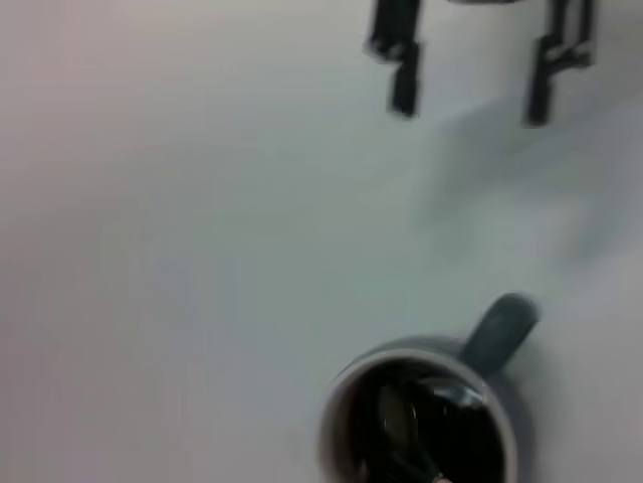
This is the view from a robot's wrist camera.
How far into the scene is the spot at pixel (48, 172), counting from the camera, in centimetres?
about 43.9cm
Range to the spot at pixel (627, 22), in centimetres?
about 32.5cm
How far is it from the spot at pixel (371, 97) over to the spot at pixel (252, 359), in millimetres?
about 172mm
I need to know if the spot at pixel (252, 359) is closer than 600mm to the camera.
yes
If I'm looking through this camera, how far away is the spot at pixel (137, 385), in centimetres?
about 38.7cm
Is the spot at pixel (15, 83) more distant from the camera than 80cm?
no
